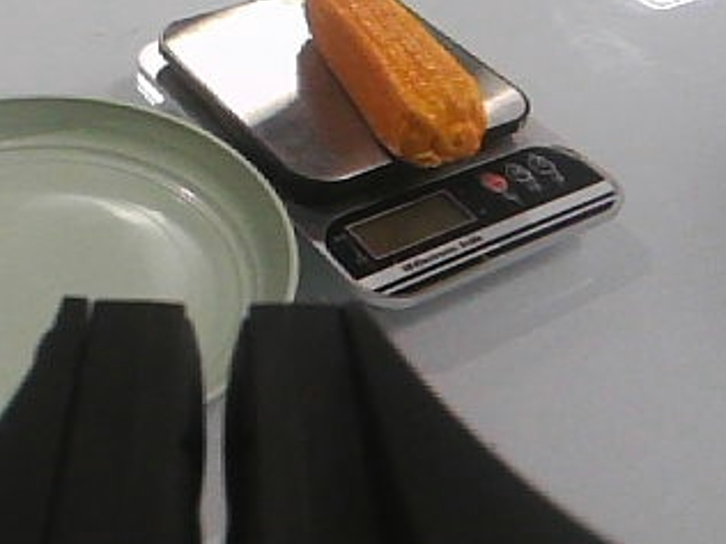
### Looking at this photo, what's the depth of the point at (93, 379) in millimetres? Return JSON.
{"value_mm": 98}

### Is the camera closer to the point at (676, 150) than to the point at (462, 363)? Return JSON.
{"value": false}

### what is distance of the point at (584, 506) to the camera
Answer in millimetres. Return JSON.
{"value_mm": 419}

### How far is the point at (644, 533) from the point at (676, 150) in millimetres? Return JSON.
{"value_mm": 238}

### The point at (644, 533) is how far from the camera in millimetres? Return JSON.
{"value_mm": 415}

